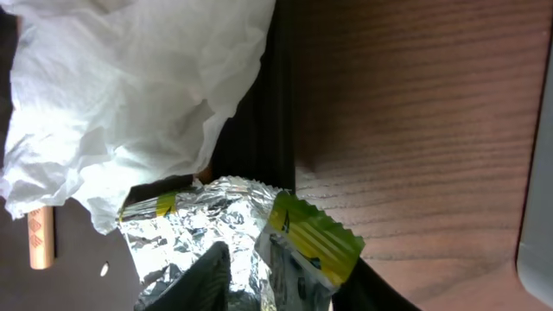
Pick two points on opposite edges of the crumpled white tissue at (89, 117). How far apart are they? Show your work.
Physical span ≈ 6.9 cm
Edge pixels: (11, 117), (232, 117)
Span in the image = 232 − 11 = 221 px
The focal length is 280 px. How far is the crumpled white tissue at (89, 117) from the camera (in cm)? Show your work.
Depth = focal length × physical span ÷ span in the image = 280 × 6.9 ÷ 221 = 8.7 cm
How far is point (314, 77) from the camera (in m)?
0.111
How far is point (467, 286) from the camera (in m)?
0.141
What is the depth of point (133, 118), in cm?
8.8
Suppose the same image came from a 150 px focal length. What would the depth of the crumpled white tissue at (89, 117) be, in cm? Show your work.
Depth = focal length × physical span ÷ span in the image = 150 × 6.9 ÷ 221 = 4.7 cm
